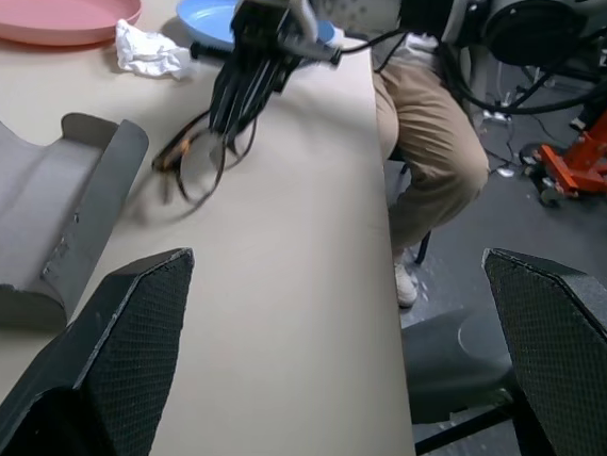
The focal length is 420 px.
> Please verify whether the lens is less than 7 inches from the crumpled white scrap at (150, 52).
No.
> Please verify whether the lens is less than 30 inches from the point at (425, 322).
Yes.
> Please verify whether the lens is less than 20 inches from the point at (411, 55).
No.
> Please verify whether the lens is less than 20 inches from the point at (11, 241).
Yes.
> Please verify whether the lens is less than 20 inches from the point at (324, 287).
Yes.
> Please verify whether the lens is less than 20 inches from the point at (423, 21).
Yes.
